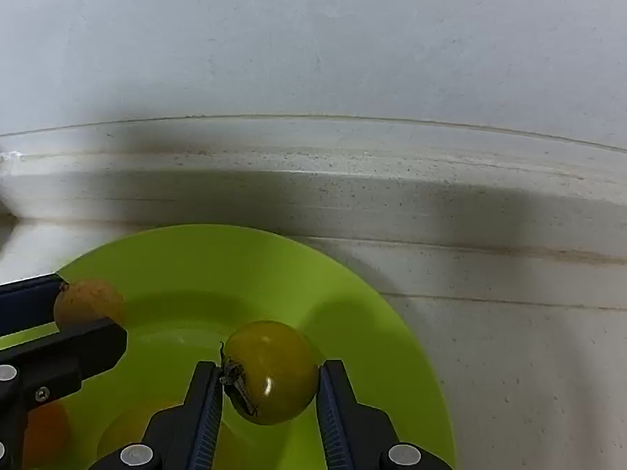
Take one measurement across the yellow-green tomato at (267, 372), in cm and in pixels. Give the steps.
Real size: about 2.9 cm
Endpoints: (258, 425), (277, 321)
Apparent size = sqrt((277 - 258)^2 + (425 - 321)^2) = 106 px
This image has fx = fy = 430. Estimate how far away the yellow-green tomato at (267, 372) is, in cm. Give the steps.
Depth = focal length * real size / apparent size = 430 * 2.9 / 106 = 11.8 cm
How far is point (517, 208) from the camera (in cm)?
17.0
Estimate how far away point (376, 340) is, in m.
0.16
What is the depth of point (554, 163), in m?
0.16
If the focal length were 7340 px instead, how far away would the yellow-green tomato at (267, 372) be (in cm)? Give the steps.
Depth = focal length * real size / apparent size = 7340 * 2.9 / 106 = 200.8 cm
